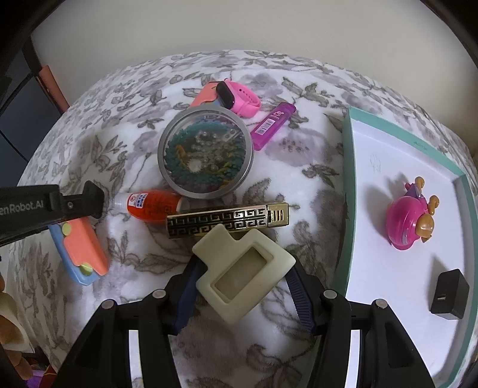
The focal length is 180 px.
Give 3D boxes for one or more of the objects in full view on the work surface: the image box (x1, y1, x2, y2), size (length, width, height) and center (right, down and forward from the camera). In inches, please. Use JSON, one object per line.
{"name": "gold black lighter", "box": [166, 202, 289, 238], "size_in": [3.1, 0.6, 1.3], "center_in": [-0.2, 0.8, 4.7]}
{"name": "round clear container", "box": [158, 104, 253, 199], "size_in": [2.6, 2.4, 2.1], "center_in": [-1.0, -1.0, 5.3]}

